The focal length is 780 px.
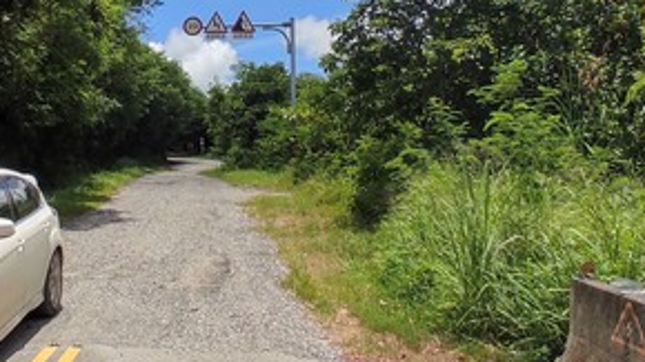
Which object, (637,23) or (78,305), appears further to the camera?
(637,23)

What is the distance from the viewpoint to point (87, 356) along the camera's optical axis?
6054 mm

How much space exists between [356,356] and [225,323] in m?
1.42

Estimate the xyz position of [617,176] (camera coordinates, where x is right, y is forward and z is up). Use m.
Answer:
(2.90, 8.44, 0.09)

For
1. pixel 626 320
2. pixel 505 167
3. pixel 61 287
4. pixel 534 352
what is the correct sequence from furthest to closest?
pixel 505 167 > pixel 61 287 > pixel 534 352 > pixel 626 320

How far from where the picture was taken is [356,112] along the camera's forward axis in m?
15.0

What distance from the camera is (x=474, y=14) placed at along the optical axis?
43.9 feet

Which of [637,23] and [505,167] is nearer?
[505,167]

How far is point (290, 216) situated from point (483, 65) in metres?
6.16

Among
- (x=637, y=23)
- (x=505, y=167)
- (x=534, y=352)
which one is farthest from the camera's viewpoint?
(x=637, y=23)

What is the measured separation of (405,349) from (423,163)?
573cm

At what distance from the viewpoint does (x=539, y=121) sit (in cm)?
980

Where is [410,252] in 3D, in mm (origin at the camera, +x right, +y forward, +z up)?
(886, 8704, -724)

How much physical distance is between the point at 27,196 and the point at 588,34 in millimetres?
8645

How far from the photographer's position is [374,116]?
1459 centimetres

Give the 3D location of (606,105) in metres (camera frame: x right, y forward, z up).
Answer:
(3.48, 10.35, 1.00)

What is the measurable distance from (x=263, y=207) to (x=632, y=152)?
11.6 meters

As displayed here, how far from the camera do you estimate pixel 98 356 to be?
20.0 feet

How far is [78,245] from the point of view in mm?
12037

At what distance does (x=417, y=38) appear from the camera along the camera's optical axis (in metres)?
13.9

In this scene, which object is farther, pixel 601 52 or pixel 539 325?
pixel 601 52

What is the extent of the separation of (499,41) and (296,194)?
1120 centimetres

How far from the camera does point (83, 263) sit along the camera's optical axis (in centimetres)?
1031
